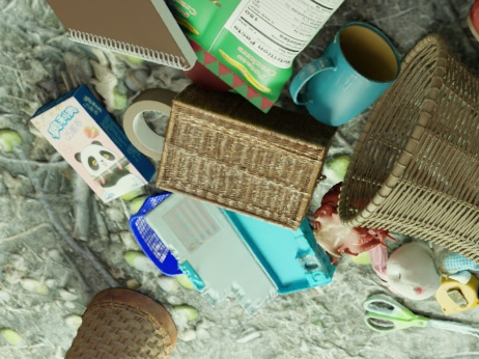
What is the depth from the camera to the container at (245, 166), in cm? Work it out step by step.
Edges: (166, 128), (320, 175)
Real size across the view ≈ 19.3 cm
Size in the image = √((320 − 166)² + (175 − 128)²) = 161 px
Focal length ≈ 950 px
Depth = focal length × real size / size in the image = 950 × 19.3 / 161 = 113.9 cm
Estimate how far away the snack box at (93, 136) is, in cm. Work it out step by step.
Edges: (54, 100), (136, 190)
Real size across the view ≈ 16.2 cm
Size in the image = √((136 − 54)² + (190 − 100)²) = 122 px
Depth = focal length × real size / size in the image = 950 × 16.2 / 122 = 126.1 cm
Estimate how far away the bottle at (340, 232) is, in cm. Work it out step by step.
Edges: (320, 202), (385, 271)
Real size across the view ≈ 11.8 cm
Size in the image = √((385 − 320)² + (271 − 202)²) = 95 px
Depth = focal length × real size / size in the image = 950 × 11.8 / 95 = 118.0 cm
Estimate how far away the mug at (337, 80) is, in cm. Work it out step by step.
Edges: (309, 113), (386, 36)
Real size across the view ≈ 12.3 cm
Size in the image = √((386 − 309)² + (113 − 36)²) = 109 px
Depth = focal length × real size / size in the image = 950 × 12.3 / 109 = 107.2 cm
